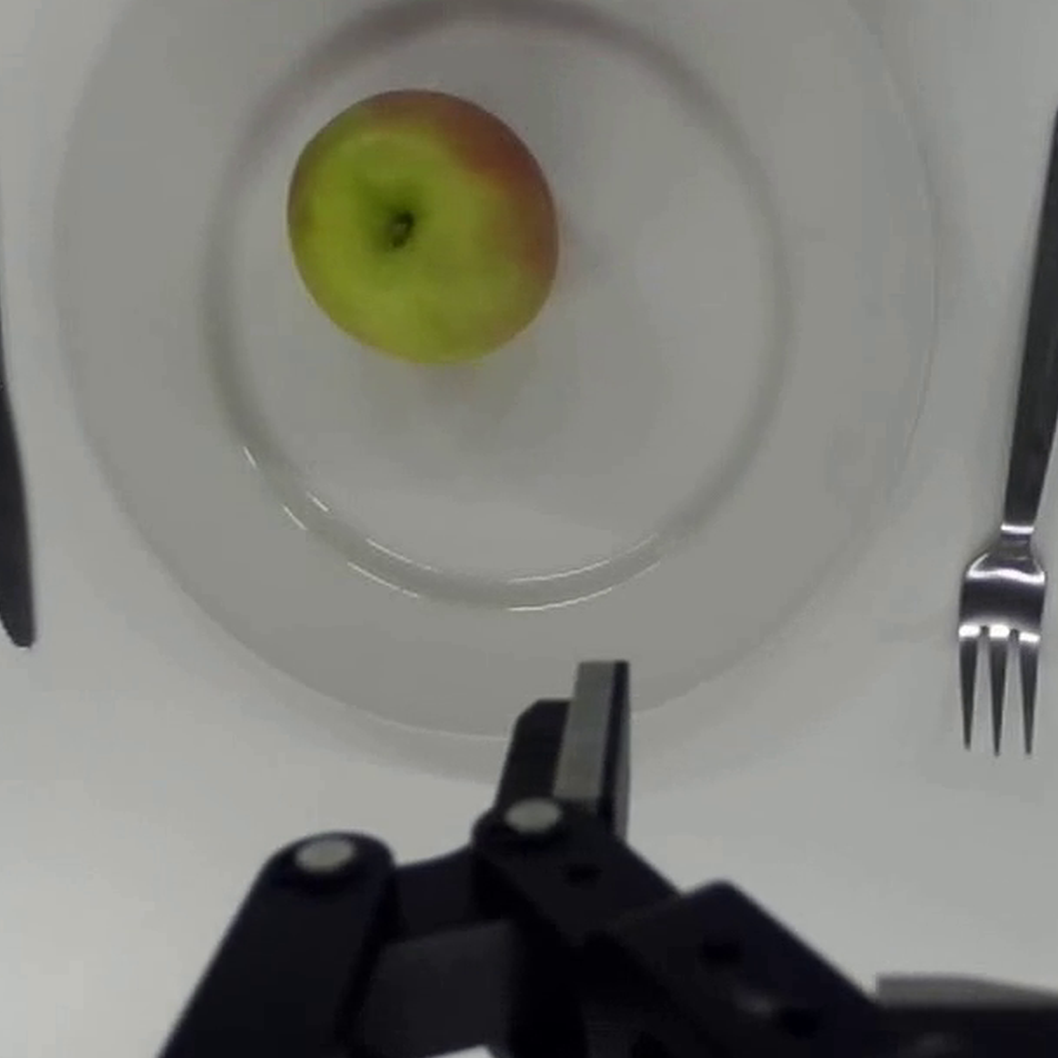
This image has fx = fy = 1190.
If the image were flipped so that up becomes down, which side of the fork located at (1039, 391) would the red-and-green apple located at (426, 223) be on, right or left?
Answer: left
If you slide a card upward over the picture from the bottom, which of the fork located at (1039, 391) or the red-and-green apple located at (426, 223) disappears later?
Answer: the red-and-green apple
Put a dot at the midpoint of the red-and-green apple located at (426, 223) and the fork located at (1039, 391): is the fork located at (1039, 391) to the dot's left or right?
Answer: right
